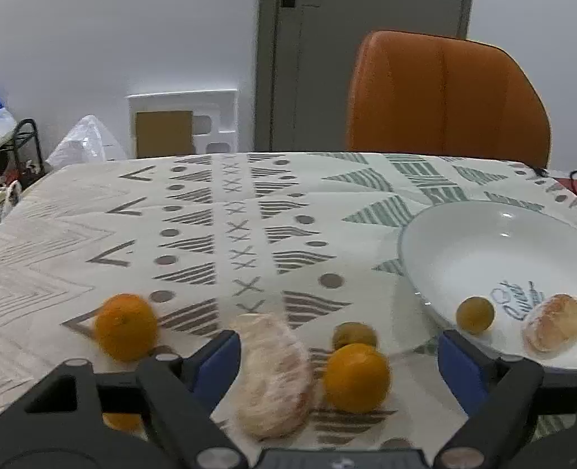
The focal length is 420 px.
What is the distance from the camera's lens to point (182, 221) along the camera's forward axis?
1.296 ft

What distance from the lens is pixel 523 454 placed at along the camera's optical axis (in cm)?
5.2

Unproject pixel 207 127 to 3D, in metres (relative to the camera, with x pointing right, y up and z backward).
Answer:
(-0.347, 0.449, -1.698)

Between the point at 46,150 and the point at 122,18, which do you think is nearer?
the point at 122,18

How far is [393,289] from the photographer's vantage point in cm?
30.9

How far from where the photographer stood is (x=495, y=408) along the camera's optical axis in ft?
0.23

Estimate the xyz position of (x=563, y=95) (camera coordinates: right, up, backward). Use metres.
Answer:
(0.850, 0.449, -1.048)

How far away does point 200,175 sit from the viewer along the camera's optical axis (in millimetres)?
481

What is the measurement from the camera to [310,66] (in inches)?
64.22

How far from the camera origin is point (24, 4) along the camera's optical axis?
51.80 inches

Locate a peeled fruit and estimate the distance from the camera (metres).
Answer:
(273, 382), 0.224 metres

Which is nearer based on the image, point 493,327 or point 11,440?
point 11,440

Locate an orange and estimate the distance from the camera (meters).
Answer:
[356,377], 0.209 meters

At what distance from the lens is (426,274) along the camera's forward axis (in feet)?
0.99

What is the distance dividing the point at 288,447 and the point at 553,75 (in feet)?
4.51

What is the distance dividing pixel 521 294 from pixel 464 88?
63.4 cm

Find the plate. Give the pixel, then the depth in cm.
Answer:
(557, 240), 33.0 cm

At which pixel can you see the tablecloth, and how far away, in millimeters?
[210,223], 393 millimeters

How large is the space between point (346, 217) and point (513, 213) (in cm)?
16.3

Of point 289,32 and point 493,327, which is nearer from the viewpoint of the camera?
point 493,327

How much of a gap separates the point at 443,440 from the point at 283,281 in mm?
160
